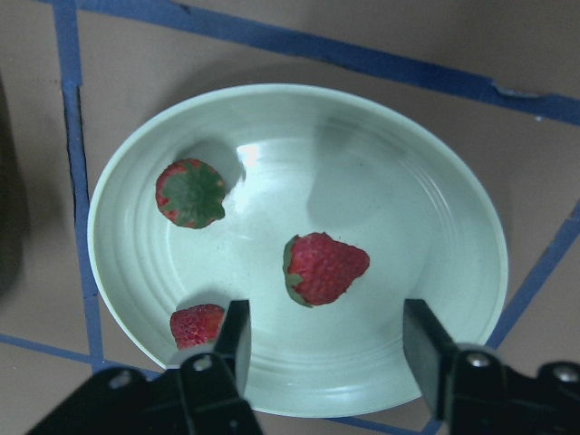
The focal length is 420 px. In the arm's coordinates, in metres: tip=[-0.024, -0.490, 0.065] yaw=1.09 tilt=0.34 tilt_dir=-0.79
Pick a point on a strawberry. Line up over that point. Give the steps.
Strawberry: at (323, 266)
Spot straight below the gripper: (334, 248)
Gap right in the image ≈ -0.004 m
Gap up in the image ≈ -0.007 m
Image right, in the arm's axes = (cos(yaw), sin(yaw)) = (cos(1.09), sin(1.09)) = (0.462, 0.887)
Image up, in the arm's axes = (-sin(yaw), cos(yaw)) = (-0.887, 0.462)
Move = gap right × image right + gap up × image up = -0.004 × (0.462, 0.887) + (-0.007) × (-0.887, 0.462) = (0.004, -0.007) m
New position = tip + move = (-0.024, -0.490) + (0.004, -0.007) = (-0.020, -0.497) m
Length of the move = √(0.004² + (-0.007)²) = 0.008 m
Lined up before moving (within 0.02 m)? 0.008 < 0.02, so yes
